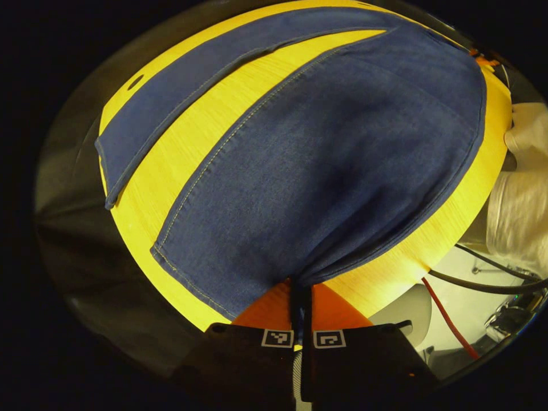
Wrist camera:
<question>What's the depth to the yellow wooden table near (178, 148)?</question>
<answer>around 6.2 inches</answer>
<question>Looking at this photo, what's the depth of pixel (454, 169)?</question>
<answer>around 3.5 inches</answer>
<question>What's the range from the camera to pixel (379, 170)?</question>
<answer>around 4.3 inches</answer>
